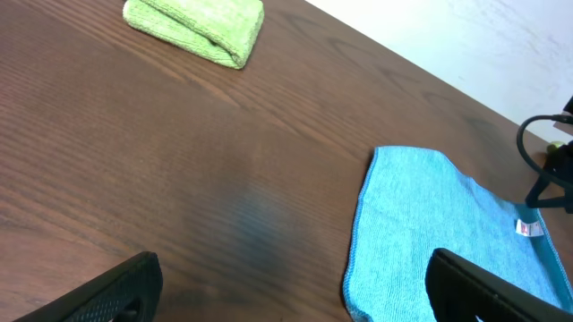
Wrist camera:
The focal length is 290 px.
How far is the green cloth located at (198,26) beyond where the jaws currently end, along the gripper axis in cm? Just the number.
26.9
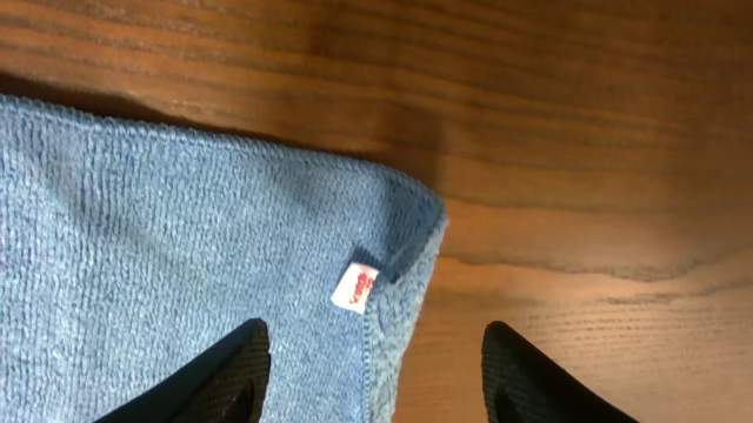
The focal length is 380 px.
How far is the cloth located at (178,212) beyond where the jaws currently end, along the gripper axis in cm? Just the number.
3.8
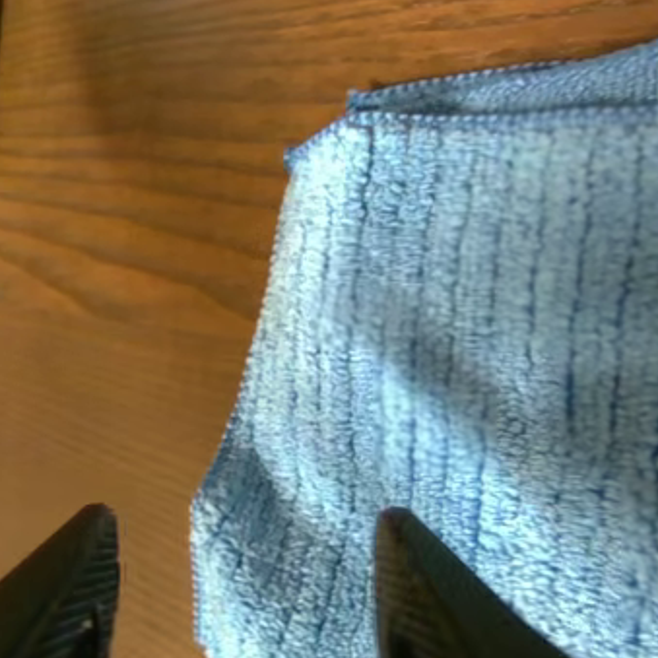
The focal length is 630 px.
How far is the cloth located at (598,327) beyond where the jaws currently end, along the gripper axis in cm? Just the number.
4.3
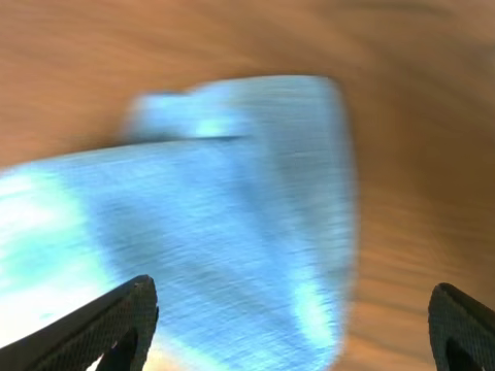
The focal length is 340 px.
How far is the cloth located at (192,206) beyond where the jaws currently end, along the gripper axis in cm? Just the number.
11.9
